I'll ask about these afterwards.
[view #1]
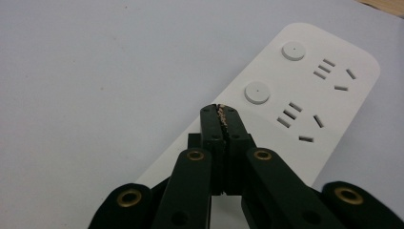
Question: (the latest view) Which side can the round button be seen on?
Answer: Right

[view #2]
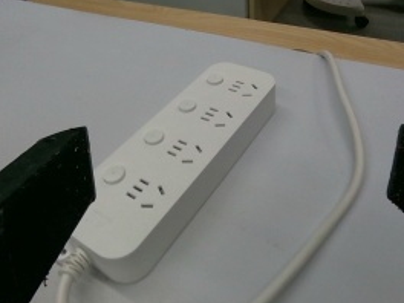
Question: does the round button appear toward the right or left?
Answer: Left

